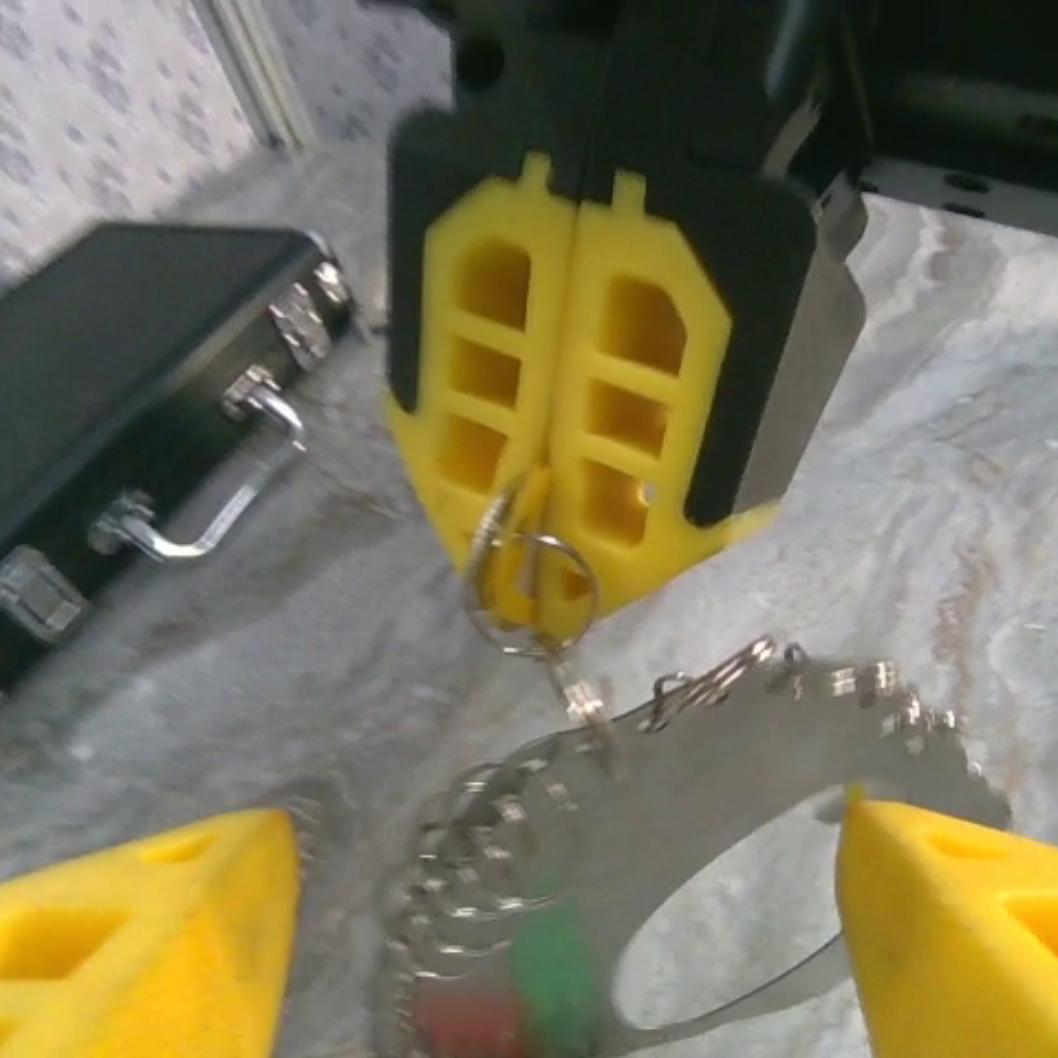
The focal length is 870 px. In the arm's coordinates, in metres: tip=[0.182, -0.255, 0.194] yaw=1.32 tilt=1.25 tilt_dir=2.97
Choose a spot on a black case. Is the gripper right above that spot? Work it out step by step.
Black case: at (67, 406)
Going straight down, the gripper lands: below the image
Offset right in the image ≈ -0.266 m
Offset up in the image ≈ 0.291 m
Image right, in the arm's axes = (cos(yaw), sin(yaw)) = (cos(1.32), sin(1.32)) = (0.248, 0.969)
Image up, in the arm's axes = (-sin(yaw), cos(yaw)) = (-0.969, 0.248)
Move = offset right × image right + offset up × image up = -0.266 × (0.248, 0.969) + 0.291 × (-0.969, 0.248) = (-0.348, -0.186) m
New position = tip + move = (0.182, -0.255) + (-0.348, -0.186) = (-0.166, -0.441) m
Distance to move = √((-0.348)² + (-0.186)²) = 0.395 m
Lined up (within 0.02 m)? 0.395 ≥ 0.02, so no
